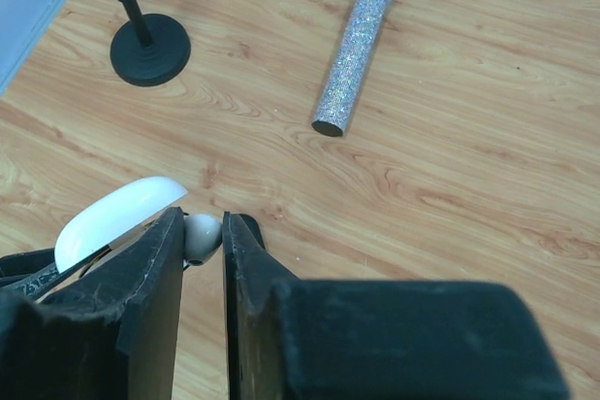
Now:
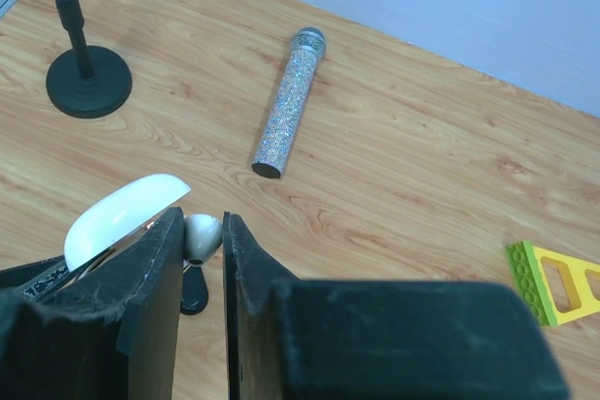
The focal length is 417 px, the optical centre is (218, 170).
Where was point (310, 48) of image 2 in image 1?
out of view
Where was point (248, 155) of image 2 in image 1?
[309, 114]
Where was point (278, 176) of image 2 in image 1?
[340, 134]
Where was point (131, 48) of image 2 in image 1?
[189, 12]
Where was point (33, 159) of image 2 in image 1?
[102, 128]
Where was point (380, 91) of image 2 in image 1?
[463, 33]
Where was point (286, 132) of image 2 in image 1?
[348, 88]
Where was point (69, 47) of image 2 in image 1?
[127, 17]
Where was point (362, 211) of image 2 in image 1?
[436, 168]
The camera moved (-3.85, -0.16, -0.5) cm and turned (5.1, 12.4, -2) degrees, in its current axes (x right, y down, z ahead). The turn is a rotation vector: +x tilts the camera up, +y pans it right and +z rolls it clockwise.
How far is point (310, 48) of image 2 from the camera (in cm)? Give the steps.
Match in image 1: out of view, so can't triangulate
Depth by eye ≈ 56.6 cm
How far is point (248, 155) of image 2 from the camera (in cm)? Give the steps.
Match in image 1: (309, 114)
Lens distortion: small
Corrected for the turn = (309, 114) rotated by (-5.1, -12.4, 2) degrees = (218, 154)
Disparity in x = 218 − 248 = -30 px
Pixels from centre = 218 − 218 = 0 px
Depth = (focal length × move right − pixels from centre × move ahead) ÷ disparity = (417 × (-3.85) − 0 × (-0.5)) ÷ (-30) = (-1605.45 − 0) ÷ (-30) = -1605.45 ÷ (-30) = 53.5 cm
